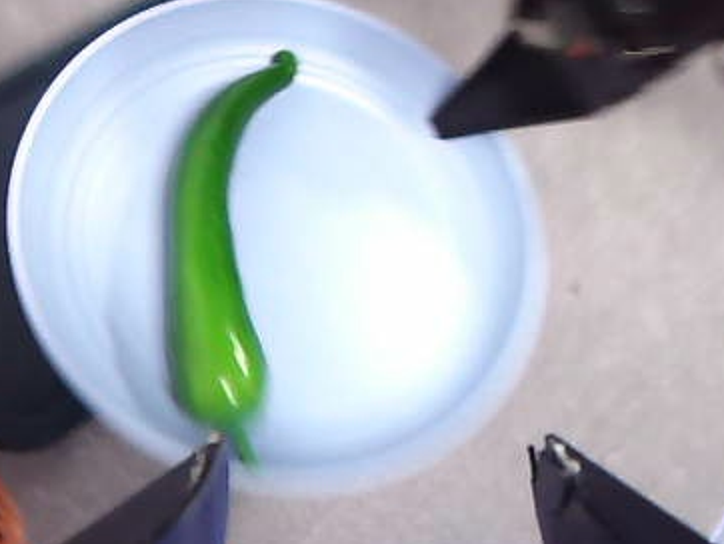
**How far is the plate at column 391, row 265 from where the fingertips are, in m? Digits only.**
0.303

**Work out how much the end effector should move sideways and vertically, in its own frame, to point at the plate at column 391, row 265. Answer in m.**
right 0.002, down 0.068

